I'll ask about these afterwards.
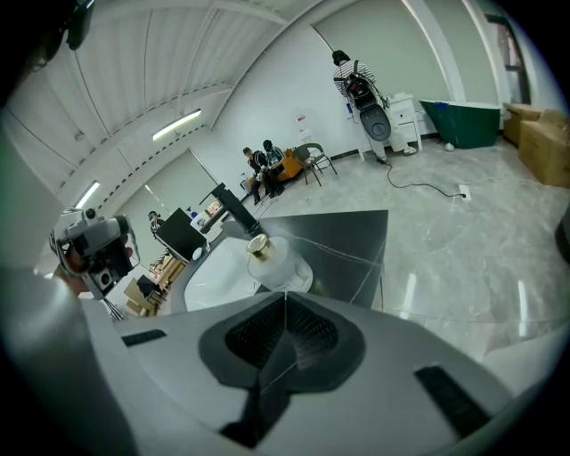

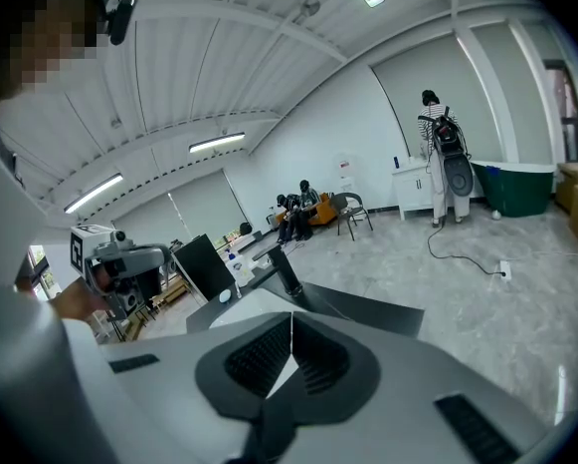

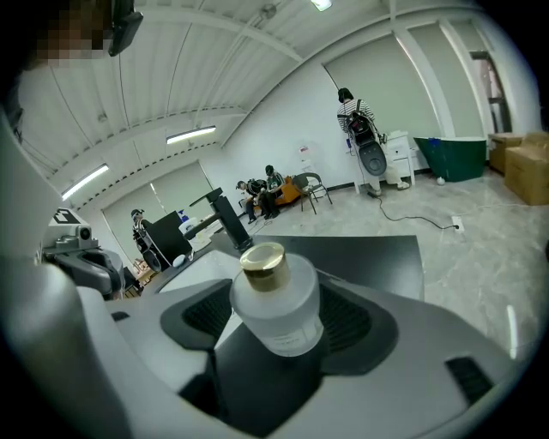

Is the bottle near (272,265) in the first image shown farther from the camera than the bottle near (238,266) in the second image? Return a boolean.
False
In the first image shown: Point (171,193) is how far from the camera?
3.13 metres
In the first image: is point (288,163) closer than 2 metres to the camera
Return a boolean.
False
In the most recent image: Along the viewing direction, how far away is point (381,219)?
1.20 metres
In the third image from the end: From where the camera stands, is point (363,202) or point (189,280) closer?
Point (189,280)
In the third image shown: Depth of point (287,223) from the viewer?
2.30 metres
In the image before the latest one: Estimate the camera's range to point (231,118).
2.29 metres
